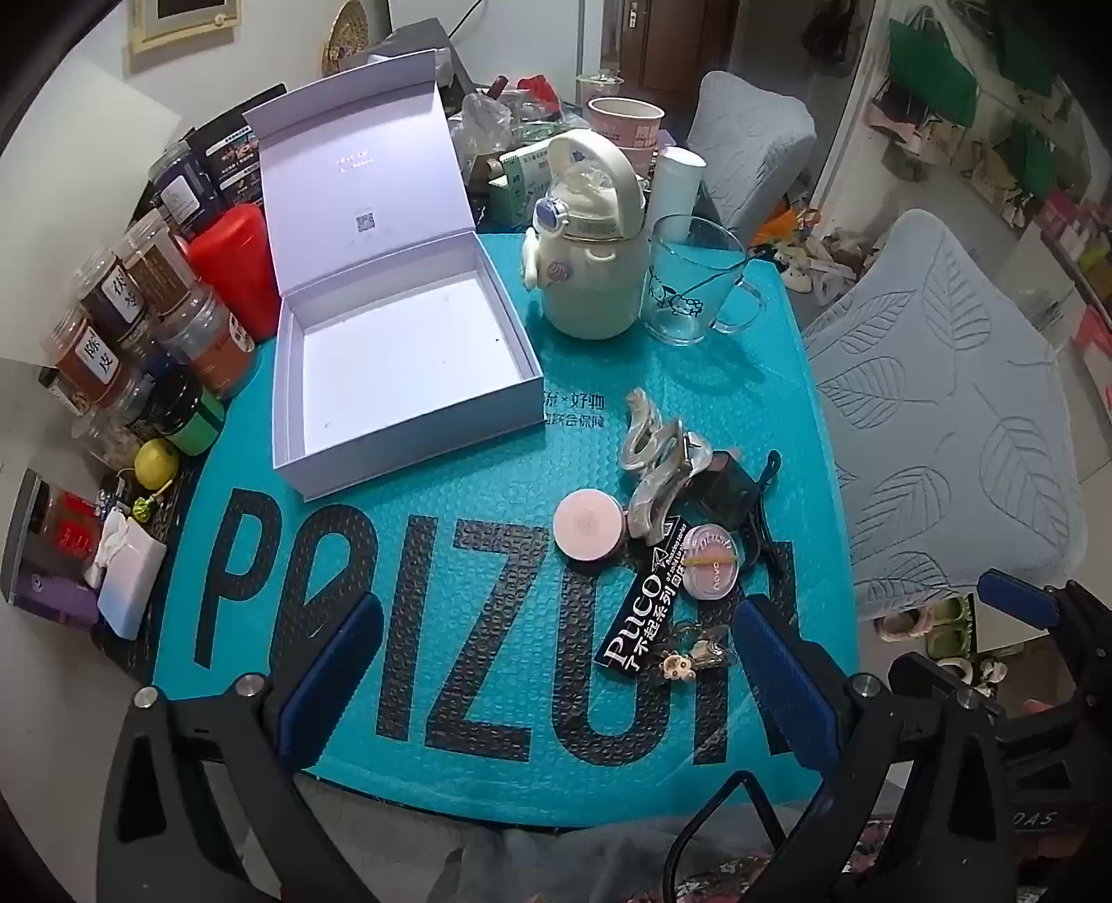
Suppose a toss meant for the teal padded mailer located at 431,556 hit the black keychain tag located at 636,629 instead. Did it go wide to the left or right of the target, as seen by the camera? Format: JSON
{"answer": "right"}

Which has fewer pixel columns between it and the image's left edge: the black keychain tag located at 636,629 or the teal padded mailer located at 431,556? Format: JSON
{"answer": "the teal padded mailer"}

